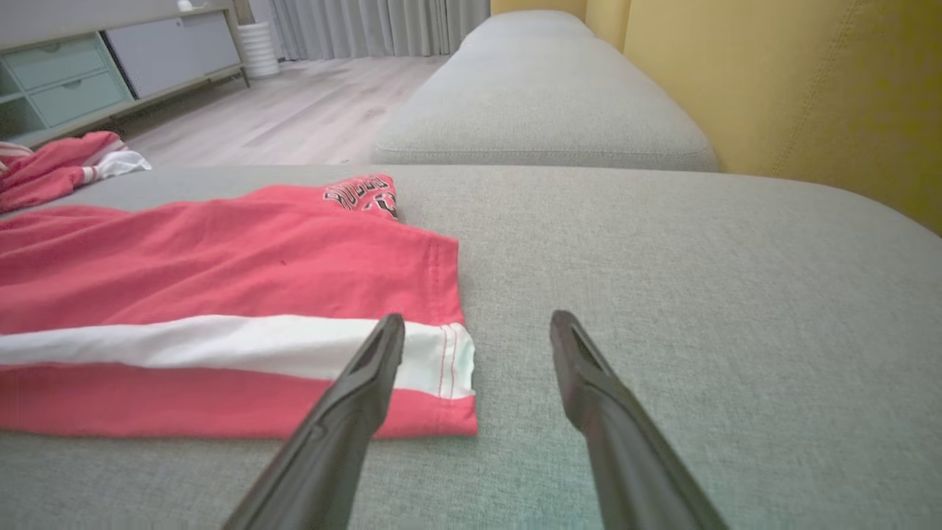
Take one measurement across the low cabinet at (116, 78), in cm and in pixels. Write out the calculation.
Real size ≈ 38.0 cm
Edges: (104, 28), (125, 112)
Size in the image = √((125 − 104)² + (112 − 28)²) = 87 px
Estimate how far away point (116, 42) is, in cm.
164.8
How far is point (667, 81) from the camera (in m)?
0.819
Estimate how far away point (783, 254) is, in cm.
24.7
